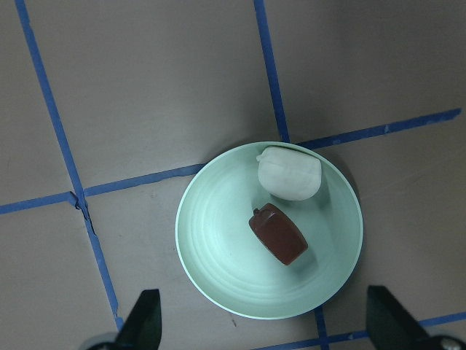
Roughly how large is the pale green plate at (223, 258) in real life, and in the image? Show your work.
True size ~ 19.7 cm
Edges: (176, 230), (362, 230)
Size in pixels = 362 - 176 = 186 px
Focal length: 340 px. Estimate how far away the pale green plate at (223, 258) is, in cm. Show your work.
Depth = focal length * true size / size in pixels = 340 * 19.7 / 186 = 36.0 cm
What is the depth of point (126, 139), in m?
0.371
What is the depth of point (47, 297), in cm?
41.2
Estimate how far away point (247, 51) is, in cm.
35.0
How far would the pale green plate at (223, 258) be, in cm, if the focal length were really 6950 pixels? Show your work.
Depth = focal length * true size / size in pixels = 6950 * 19.7 / 186 = 736.1 cm
